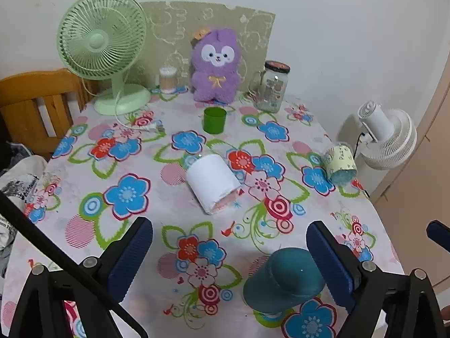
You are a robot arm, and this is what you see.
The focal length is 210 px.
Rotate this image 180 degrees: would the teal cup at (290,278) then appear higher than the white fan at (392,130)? yes
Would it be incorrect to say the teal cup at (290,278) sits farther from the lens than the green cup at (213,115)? yes
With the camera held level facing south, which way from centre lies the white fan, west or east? west
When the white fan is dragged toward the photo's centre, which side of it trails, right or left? right
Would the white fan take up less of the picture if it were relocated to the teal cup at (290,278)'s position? no
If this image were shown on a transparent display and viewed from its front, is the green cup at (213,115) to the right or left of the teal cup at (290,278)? left
